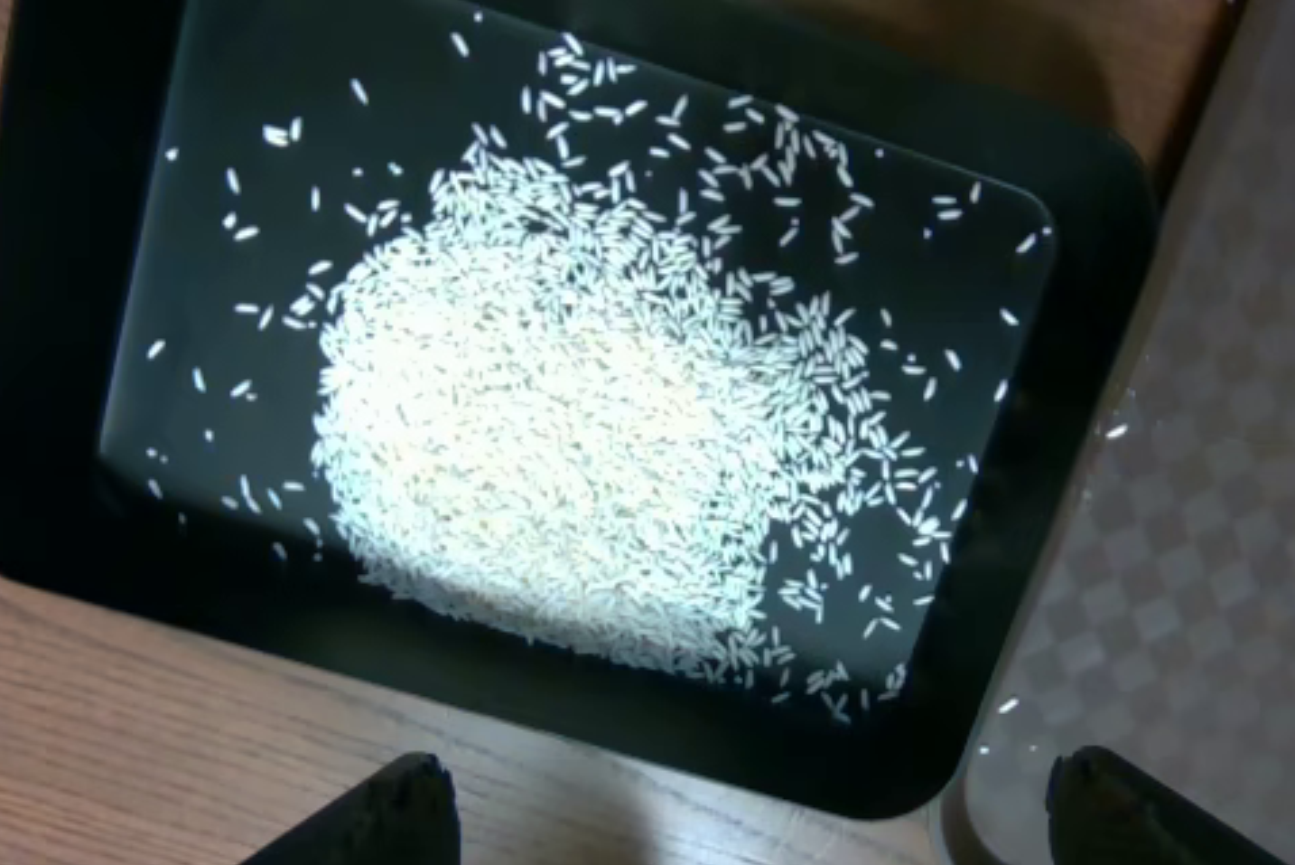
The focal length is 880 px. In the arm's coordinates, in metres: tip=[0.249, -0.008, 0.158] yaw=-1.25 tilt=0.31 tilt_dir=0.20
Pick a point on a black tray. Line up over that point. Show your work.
Black tray: pixel (50, 521)
Spot straight below the gripper: (721, 518)
Error right in the image ≈ -0.184 m
Error up in the image ≈ 0.001 m
Image right, in the arm's axes = (cos(yaw), sin(yaw)) = (cos(-1.25), sin(-1.25)) = (0.315, -0.949)
Image up, in the arm's axes = (-sin(yaw), cos(yaw)) = (0.949, 0.315)
Move = error right × image right + error up × image up = -0.184 × (0.315, -0.949) + 0.001 × (0.949, 0.315) = (-0.057, 0.175) m
Target = tip + move = (0.249, -0.008) + (-0.057, 0.175) = (0.192, 0.167) m
Distance to move = √((-0.057)² + 0.175²) = 0.184 m
Lined up already (within 0.02 m)? 0.184 ≥ 0.02, so no
